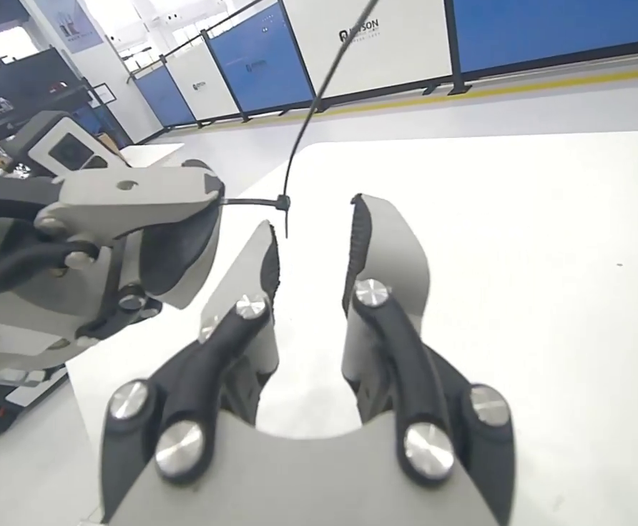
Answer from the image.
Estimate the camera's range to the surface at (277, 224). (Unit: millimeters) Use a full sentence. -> The surface at (277, 224) is at a depth of 486 mm.
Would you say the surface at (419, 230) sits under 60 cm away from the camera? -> Yes
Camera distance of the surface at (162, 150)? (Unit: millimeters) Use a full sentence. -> The distance from the camera to the surface at (162, 150) is 1475 mm.
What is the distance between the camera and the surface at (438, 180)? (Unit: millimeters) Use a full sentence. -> The distance between the lens and the surface at (438, 180) is 416 mm.
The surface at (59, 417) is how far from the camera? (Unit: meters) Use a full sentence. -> The distance from the camera to the surface at (59, 417) is 1.340 m.
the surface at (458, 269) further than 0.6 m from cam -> No
